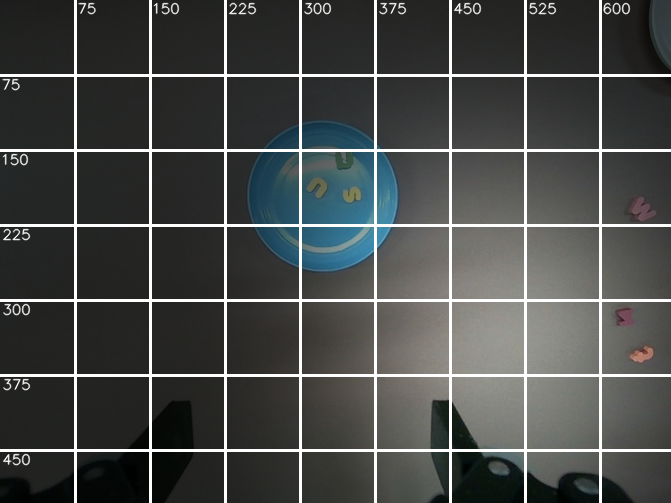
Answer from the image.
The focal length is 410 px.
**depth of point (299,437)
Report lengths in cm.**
About 62.2 centimeters.

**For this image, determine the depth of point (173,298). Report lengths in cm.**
About 57.9 centimeters.

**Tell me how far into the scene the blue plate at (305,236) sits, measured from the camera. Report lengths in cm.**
About 55.8 centimeters.

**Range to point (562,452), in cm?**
About 63.6 centimeters.

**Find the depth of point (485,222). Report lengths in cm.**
About 56.8 centimeters.

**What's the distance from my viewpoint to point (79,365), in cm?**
About 59.4 centimeters.

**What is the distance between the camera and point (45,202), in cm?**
About 55.2 centimeters.

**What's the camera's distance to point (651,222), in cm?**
About 57.4 centimeters.

